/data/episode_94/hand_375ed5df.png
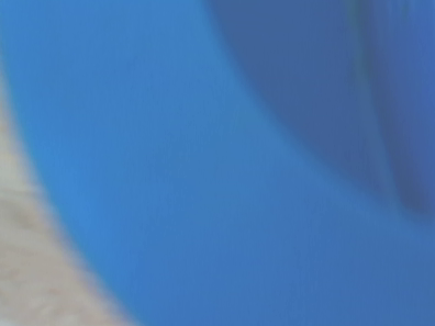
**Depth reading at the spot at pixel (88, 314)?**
Approx. 29.5 centimetres.

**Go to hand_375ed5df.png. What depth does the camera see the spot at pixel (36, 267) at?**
Approx. 29.8 centimetres.

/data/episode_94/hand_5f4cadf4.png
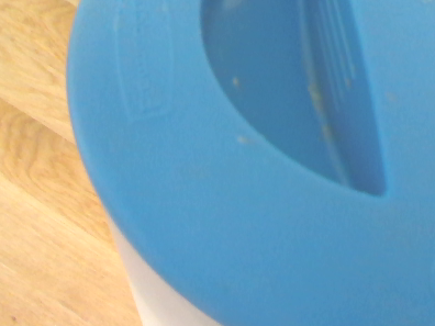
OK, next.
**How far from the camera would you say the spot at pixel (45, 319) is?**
Approx. 45.9 centimetres.

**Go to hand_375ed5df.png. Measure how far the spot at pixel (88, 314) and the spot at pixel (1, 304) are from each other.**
Approx. 3.7 centimetres.

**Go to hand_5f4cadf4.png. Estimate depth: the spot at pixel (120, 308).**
Approx. 45.8 centimetres.

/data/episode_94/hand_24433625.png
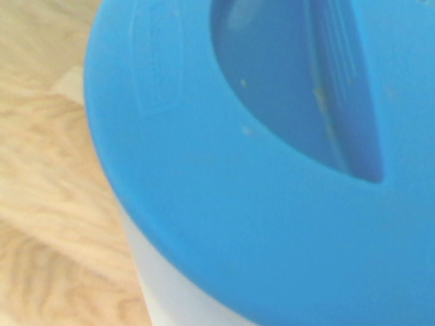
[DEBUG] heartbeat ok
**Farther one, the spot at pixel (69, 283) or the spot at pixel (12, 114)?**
The spot at pixel (12, 114).

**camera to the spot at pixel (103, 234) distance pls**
Approx. 43.7 centimetres.

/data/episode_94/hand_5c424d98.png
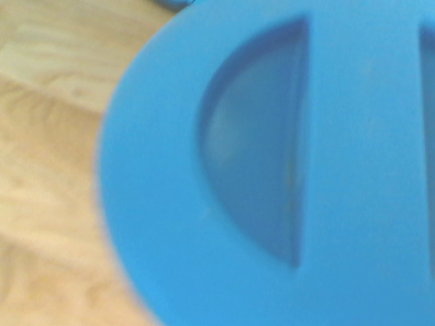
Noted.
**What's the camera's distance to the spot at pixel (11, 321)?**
Approx. 37.6 centimetres.

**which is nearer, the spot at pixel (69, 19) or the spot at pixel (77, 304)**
The spot at pixel (77, 304).

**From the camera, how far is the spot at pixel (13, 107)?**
Approx. 43.9 centimetres.

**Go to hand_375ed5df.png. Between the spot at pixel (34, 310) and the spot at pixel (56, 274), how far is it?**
Approx. 1.8 centimetres.

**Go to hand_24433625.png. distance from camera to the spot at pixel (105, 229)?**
Approx. 43.9 centimetres.

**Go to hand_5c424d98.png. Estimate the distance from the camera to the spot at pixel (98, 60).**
Approx. 45.5 centimetres.

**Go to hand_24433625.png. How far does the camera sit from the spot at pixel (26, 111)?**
Approx. 48.7 centimetres.

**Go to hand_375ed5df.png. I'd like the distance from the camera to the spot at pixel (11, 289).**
Approx. 29.7 centimetres.

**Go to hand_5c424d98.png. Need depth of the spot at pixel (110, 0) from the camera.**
Approx. 47.9 centimetres.

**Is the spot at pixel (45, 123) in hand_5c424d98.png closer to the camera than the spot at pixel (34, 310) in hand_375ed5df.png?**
No.

